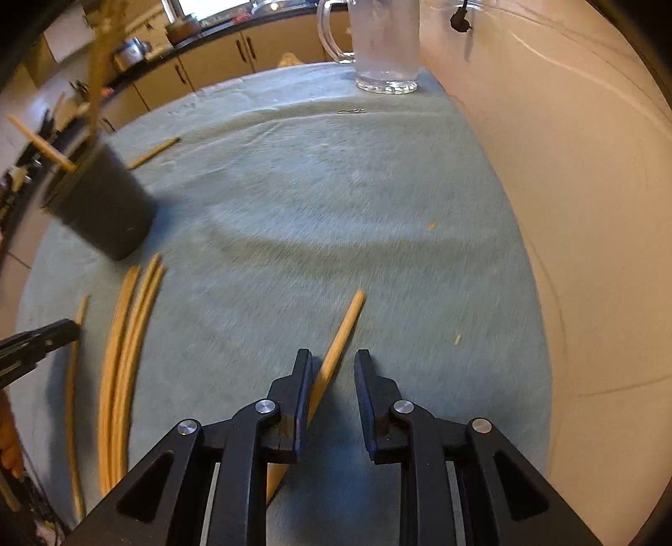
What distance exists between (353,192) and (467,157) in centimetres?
10.9

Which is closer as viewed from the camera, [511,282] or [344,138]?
[511,282]

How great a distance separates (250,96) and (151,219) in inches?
8.62

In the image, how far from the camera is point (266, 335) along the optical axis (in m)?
0.137

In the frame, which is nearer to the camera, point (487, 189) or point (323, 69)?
point (487, 189)

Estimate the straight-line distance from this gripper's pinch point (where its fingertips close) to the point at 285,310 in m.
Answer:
0.038

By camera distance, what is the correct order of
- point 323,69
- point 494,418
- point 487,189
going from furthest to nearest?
point 323,69 > point 487,189 > point 494,418

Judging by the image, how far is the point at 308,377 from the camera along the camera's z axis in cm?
10.0

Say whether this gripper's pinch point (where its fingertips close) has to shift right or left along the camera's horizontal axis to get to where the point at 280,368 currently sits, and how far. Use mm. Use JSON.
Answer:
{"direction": "left", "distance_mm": 28}

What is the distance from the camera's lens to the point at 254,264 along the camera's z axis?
0.155m

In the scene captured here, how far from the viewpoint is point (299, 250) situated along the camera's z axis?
6.10 inches

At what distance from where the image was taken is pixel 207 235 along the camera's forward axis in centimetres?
17.0

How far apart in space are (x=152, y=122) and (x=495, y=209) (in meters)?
0.517

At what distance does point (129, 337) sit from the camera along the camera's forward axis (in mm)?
142

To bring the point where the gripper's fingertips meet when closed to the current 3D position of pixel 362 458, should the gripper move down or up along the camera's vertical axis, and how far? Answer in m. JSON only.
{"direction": "down", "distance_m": 0.046}

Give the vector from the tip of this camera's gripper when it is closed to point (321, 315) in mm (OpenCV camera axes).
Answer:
(-6, -23, 8)

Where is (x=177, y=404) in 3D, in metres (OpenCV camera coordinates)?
(-0.093, 0.069, 0.125)

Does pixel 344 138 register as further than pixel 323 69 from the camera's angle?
No

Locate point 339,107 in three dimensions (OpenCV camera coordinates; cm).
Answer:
(0.9, -18.9, 21.9)

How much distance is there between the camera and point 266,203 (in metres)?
0.174

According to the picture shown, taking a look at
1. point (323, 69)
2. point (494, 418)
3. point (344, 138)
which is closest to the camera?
point (494, 418)

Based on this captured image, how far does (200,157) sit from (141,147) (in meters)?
0.178

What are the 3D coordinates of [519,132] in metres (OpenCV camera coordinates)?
(0.260, -0.217, 0.234)

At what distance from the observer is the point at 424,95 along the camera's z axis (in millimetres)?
224

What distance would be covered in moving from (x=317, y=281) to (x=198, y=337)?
0.080 meters

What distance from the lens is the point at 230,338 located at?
138 millimetres

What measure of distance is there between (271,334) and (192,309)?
0.059 meters
